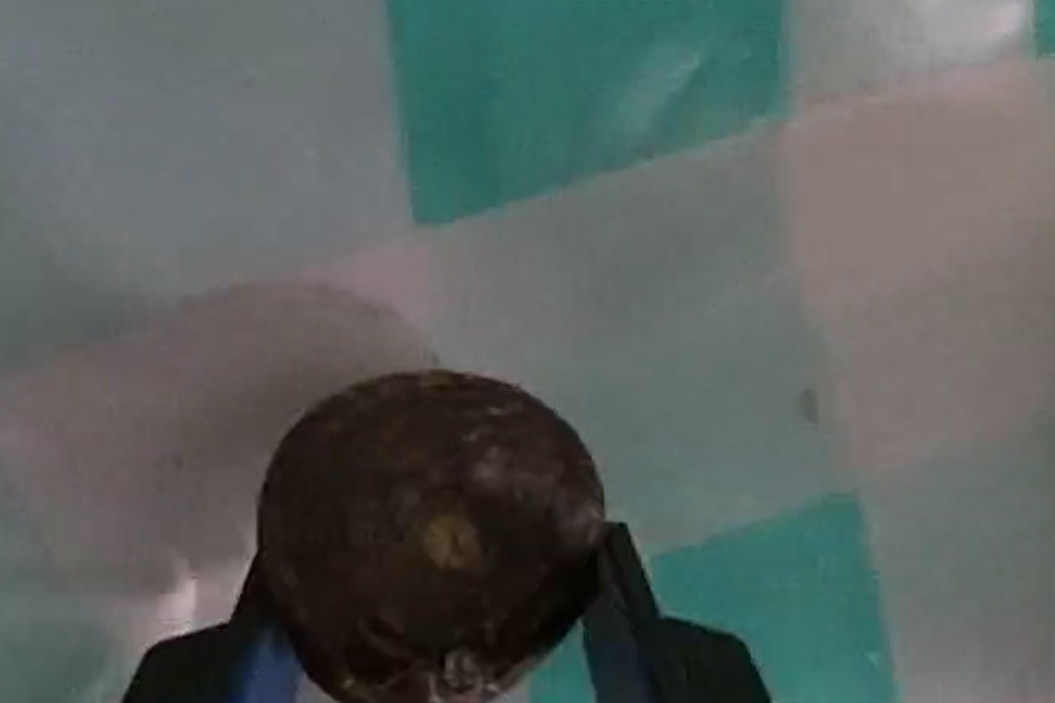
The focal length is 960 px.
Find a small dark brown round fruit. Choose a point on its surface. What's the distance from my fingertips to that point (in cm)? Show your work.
Where the fingertips would meet: pixel (447, 574), depth ≈ 13.1 cm
Small dark brown round fruit: pixel (433, 510), depth ≈ 10.8 cm
Forward = object depth − fingertip depth = 10.8 − 13.1 = -2.3 cm
Right of the fingertips ≈ -0.2 cm
Down from the fingertips ≈ -1.4 cm
Straight-line distance = √(forward² + right² + down²) = √((-2.3)² + (-0.2)² + (-1.4)²) = 2.7 cm
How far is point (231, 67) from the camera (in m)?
0.131
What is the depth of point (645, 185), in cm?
13.7
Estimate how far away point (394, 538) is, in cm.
10.7
